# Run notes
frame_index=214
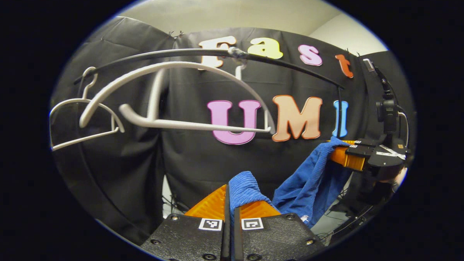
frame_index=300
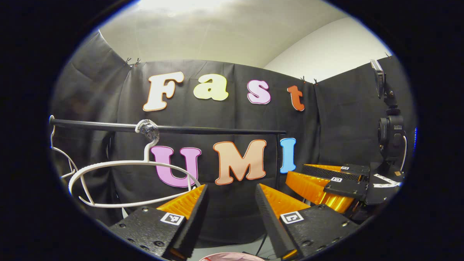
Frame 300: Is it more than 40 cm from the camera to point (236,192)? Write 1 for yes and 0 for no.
1
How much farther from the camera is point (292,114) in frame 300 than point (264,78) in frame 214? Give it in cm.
25.1 cm.
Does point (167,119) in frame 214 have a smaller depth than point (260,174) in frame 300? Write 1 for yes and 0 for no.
0
